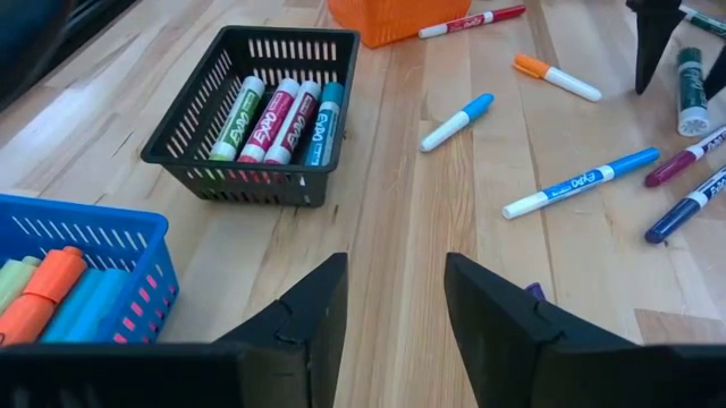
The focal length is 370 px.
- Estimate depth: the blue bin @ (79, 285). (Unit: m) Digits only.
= 0.193
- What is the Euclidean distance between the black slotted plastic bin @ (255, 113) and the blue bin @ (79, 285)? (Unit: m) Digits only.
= 0.172
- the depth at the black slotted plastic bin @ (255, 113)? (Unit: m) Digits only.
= 0.302
